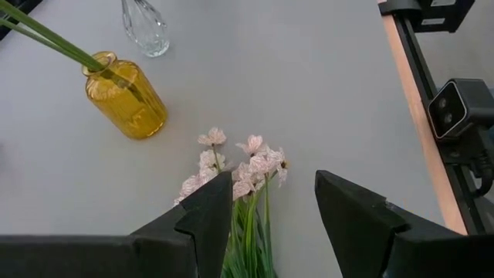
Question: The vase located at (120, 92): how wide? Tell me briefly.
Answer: About 6.0 centimeters.

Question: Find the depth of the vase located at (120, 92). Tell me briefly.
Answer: Around 25.4 centimeters.

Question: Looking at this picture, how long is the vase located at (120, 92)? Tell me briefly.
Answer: It's 8.8 centimeters long.

